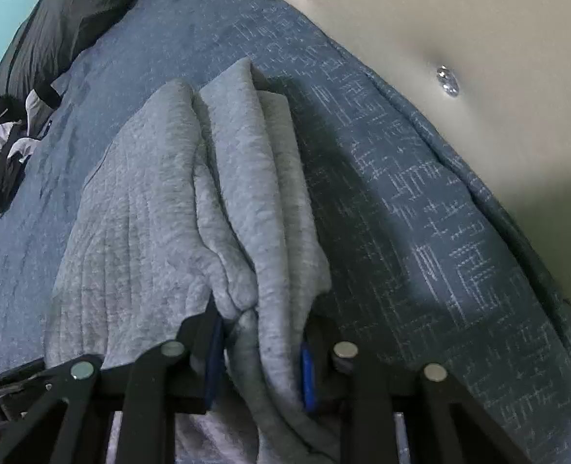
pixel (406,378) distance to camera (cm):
7.3
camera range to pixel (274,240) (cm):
11.3
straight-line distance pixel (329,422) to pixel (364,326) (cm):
8.0
